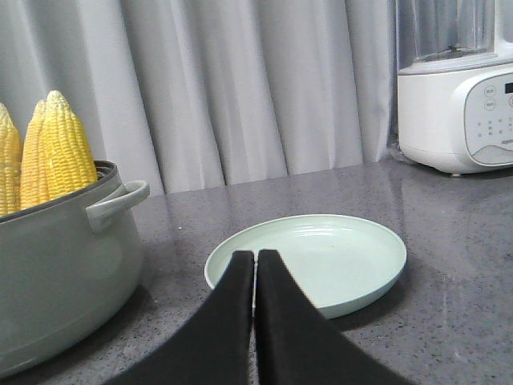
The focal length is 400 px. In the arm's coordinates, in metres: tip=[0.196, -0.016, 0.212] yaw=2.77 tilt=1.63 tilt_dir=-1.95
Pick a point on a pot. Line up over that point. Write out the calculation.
Pot: at (72, 248)
Spot straight below the gripper: below the picture
Gap right in the picture ≈ -0.160 m
Gap up in the picture ≈ 0.188 m
Picture right, in the arm's axes = (cos(yaw), sin(yaw)) = (cos(2.77), sin(2.77)) = (-0.932, 0.363)
Picture up, in the arm's axes = (-sin(yaw), cos(yaw)) = (-0.363, -0.932)
Move = gap right · picture right + gap up · picture up = -0.160 · (-0.932, 0.363) + 0.188 · (-0.363, -0.932) = (0.081, -0.233) m
Goal = tip + move = (0.196, -0.016) + (0.081, -0.233) = (0.277, -0.249) m
Length of the move = √(0.081² + (-0.233)²) = 0.247 m
Lined up to begin with (within 0.02 m)? 0.247 ≥ 0.02, so no
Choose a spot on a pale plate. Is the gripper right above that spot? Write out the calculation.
Pale plate: at (345, 261)
Spot straight below the gripper: below the picture
Gap right in the picture ≈ 0.070 m
Gap up in the picture ≈ 0.262 m
Picture right, in the arm's axes = (cos(yaw), sin(yaw)) = (cos(2.77), sin(2.77)) = (-0.932, 0.363)
Picture up, in the arm's axes = (-sin(yaw), cos(yaw)) = (-0.363, -0.932)
Move = gap right · picture right + gap up · picture up = 0.070 · (-0.932, 0.363) + 0.262 · (-0.363, -0.932) = (-0.160, -0.219) m
Goal = tip + move = (0.196, -0.016) + (-0.160, -0.219) = (0.036, -0.235) m
Length of the move = √((-0.160)² + (-0.219)²) = 0.271 m
Lined up (within 0.02 m)? 0.271 ≥ 0.02, so no
